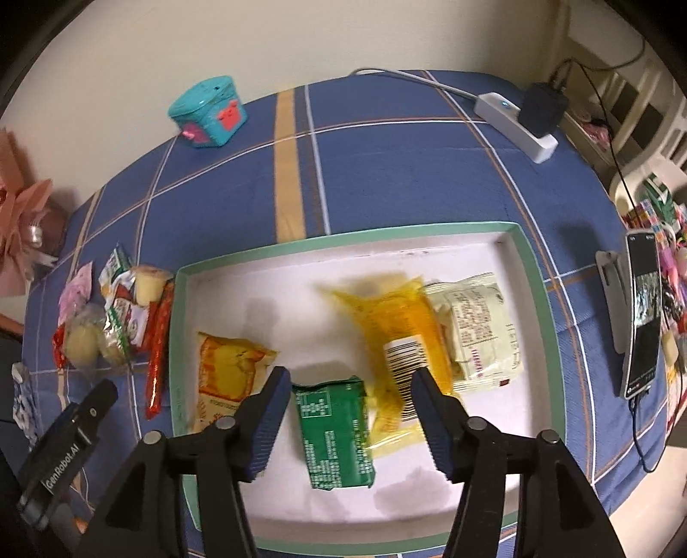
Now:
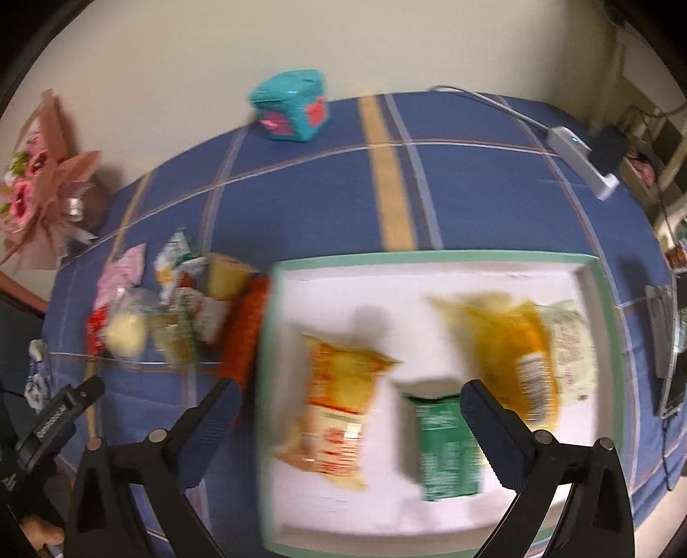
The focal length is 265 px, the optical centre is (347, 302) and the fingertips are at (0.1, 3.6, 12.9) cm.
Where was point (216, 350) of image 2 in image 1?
[144, 352]
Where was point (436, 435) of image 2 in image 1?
[314, 423]
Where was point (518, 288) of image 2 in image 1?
[418, 266]
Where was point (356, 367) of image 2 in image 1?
[235, 358]
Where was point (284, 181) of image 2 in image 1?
[198, 188]
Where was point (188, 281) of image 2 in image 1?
[121, 292]
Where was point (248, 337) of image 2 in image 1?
[160, 337]
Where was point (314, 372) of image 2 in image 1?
[202, 364]
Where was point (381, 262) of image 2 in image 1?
[264, 256]
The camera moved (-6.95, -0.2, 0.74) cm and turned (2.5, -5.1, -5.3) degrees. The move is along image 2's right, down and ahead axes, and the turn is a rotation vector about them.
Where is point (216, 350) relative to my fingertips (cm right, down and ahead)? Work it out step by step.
Match in image 1: (144, 352)
Lens distortion: too large to triangulate
Depth ≈ 20.9 cm
Right of the camera ≈ -11.5 cm
Down from the camera ≈ 4.2 cm
Offset = (right, down, depth) - fingertips = (-11.5, 4.2, 20.9) - (0.1, 3.6, 12.9) = (-11.6, 0.6, 8.0) cm
Is that point where the fingertips would close? no
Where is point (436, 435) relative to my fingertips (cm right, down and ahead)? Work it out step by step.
Match in image 1: (314, 423)
Lens distortion: too large to triangulate
Depth ≈ 14.2 cm
Right of the camera ≈ 5.5 cm
Down from the camera ≈ 8.2 cm
Offset = (right, down, depth) - fingertips = (5.5, 8.2, 14.2) - (0.1, 3.6, 12.9) = (5.4, 4.6, 1.3) cm
Is that point where the fingertips would close? no
